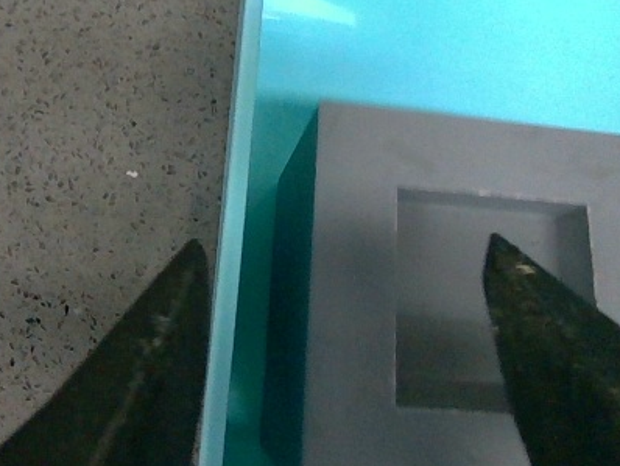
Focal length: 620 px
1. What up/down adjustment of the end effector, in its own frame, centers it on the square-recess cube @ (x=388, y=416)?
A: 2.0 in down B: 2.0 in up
A
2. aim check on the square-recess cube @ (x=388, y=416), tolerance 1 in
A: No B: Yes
A
